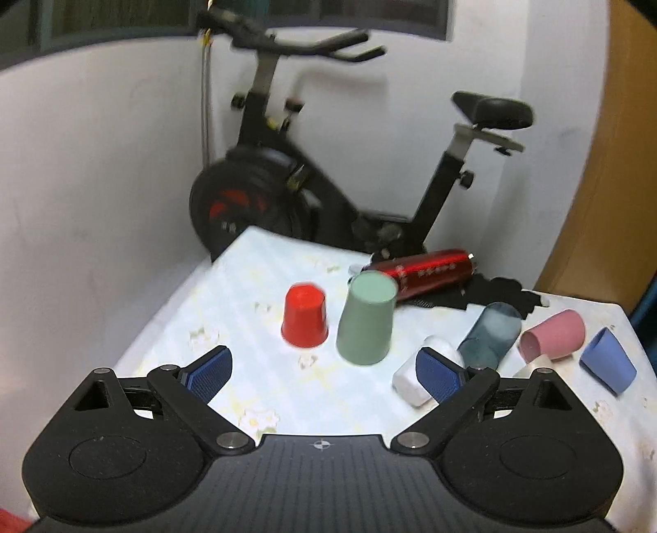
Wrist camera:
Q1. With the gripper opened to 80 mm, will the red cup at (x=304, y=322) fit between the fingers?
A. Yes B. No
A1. A.

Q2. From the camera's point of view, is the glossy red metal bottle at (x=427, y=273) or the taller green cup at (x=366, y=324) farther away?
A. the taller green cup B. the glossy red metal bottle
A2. B.

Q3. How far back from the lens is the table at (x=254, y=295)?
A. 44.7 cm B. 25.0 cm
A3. A.

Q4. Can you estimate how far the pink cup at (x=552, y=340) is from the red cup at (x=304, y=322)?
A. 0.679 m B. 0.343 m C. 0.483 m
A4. B.

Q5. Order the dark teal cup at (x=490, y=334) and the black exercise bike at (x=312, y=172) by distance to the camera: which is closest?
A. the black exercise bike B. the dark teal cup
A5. B.

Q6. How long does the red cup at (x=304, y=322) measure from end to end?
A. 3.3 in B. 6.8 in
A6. A.

